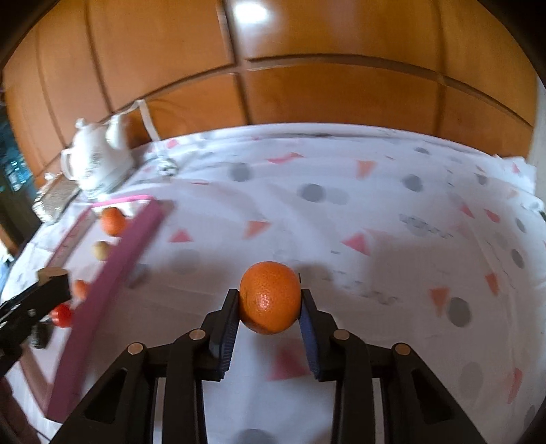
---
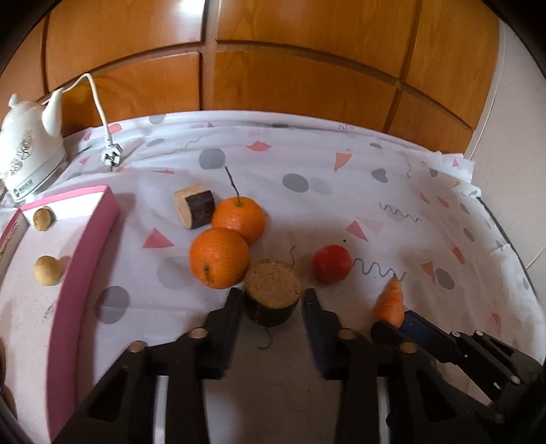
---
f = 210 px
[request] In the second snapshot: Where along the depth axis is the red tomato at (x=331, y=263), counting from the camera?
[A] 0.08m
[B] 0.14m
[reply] B
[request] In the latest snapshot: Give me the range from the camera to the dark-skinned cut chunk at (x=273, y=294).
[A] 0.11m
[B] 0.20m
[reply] A
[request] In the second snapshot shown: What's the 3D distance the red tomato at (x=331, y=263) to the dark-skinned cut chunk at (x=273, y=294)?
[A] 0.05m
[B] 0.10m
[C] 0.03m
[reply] A
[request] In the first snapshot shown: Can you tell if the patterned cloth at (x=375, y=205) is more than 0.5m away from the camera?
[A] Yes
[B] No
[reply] B
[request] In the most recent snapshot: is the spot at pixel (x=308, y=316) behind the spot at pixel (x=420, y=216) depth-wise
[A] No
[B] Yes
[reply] A
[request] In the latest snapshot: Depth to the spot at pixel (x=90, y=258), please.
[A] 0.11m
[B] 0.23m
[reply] A
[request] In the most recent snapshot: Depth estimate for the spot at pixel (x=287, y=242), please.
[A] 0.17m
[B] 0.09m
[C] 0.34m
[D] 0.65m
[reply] A
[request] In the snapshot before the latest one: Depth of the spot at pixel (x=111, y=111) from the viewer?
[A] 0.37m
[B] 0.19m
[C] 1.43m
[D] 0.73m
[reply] A
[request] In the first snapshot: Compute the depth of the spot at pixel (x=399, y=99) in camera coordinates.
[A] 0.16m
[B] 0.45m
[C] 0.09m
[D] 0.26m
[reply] D
